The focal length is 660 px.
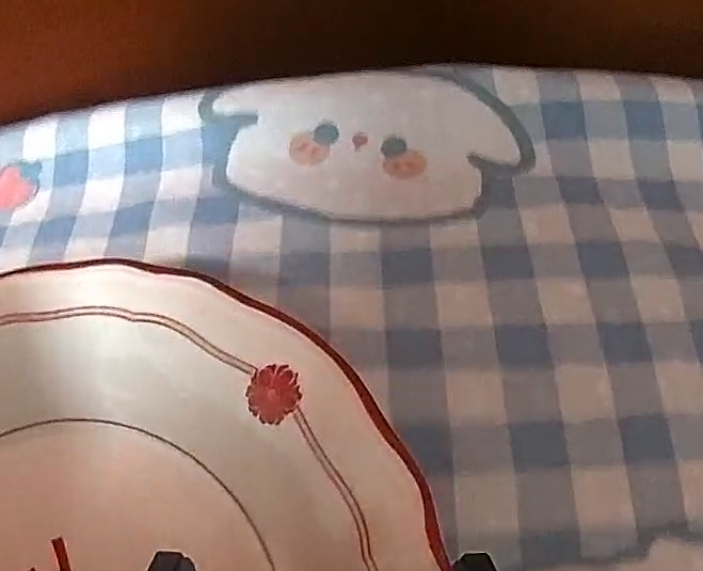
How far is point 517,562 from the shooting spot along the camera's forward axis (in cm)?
13.7

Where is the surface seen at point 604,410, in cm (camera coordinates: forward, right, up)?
(15.9, 6.5, -3.0)

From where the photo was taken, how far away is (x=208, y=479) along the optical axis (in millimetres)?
129

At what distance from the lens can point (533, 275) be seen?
7.29 inches

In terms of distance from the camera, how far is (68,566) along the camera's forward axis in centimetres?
12.4

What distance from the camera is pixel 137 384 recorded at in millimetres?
136

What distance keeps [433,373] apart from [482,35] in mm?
136

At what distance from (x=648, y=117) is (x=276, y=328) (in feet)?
0.530

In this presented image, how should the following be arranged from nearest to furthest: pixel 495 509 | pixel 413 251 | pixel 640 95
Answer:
pixel 495 509 → pixel 413 251 → pixel 640 95

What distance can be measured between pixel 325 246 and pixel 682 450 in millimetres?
116

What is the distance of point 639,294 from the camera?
0.180 m

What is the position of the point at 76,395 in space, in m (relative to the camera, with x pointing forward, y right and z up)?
(0.138, -0.062, -0.023)

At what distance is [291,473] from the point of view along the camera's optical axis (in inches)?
4.65

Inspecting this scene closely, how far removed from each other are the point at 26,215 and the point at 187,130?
0.066 m

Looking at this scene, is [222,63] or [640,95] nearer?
[640,95]

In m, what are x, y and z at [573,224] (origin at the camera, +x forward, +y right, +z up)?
(0.196, 0.068, 0.021)

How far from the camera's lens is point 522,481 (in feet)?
0.488

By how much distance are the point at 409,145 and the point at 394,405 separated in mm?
95

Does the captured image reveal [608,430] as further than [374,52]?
No

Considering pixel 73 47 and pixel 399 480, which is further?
pixel 73 47

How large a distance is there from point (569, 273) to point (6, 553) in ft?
0.545

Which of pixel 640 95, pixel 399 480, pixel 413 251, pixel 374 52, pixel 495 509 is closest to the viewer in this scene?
pixel 399 480

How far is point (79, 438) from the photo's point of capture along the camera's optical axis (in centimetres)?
13.6
